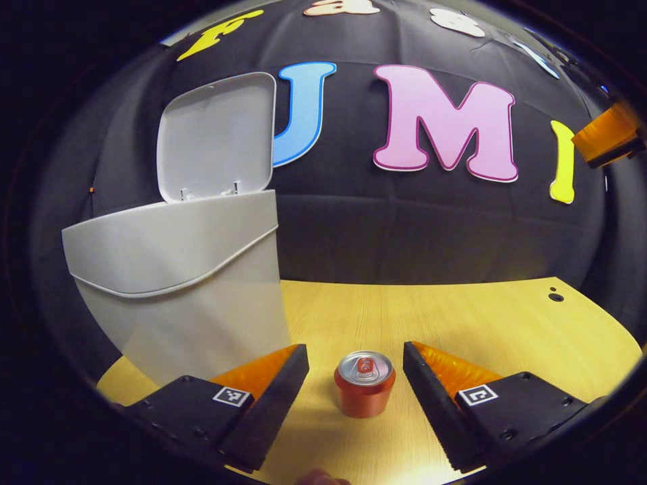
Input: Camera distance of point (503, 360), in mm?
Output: 227 mm
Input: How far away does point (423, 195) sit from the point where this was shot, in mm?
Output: 426 mm
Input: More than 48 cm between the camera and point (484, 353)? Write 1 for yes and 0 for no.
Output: 0
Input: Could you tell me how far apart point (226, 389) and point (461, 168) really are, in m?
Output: 0.527 m
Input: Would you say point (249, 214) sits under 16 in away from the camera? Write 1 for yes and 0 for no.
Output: 1
